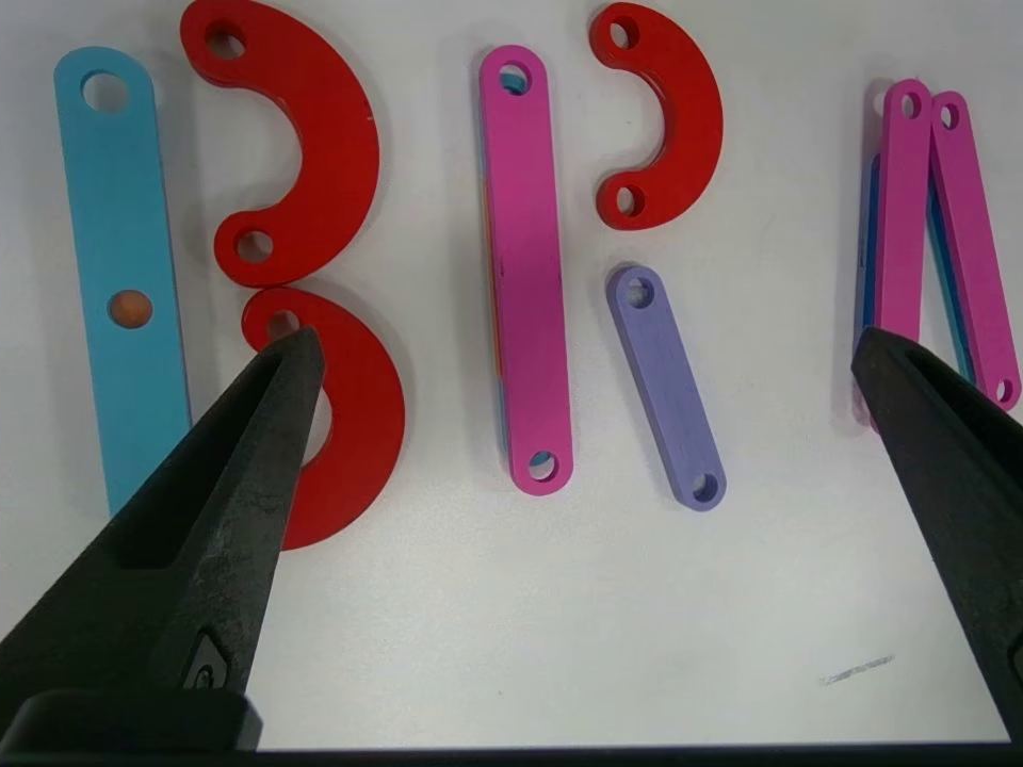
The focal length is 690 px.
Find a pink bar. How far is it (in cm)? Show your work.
Pixel: (516, 113)
Endpoints: (510, 45), (540, 494)
Size in the image = √((540 − 510)² + (494 − 45)²) = 450 px
Physical size ≈ 13.2 cm
Distance from the camera = focal length × physical size / size in the image = 690 × 13.2 / 450 = 20.2 cm
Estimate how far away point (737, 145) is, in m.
0.235
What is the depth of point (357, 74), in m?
0.189
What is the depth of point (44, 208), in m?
0.166
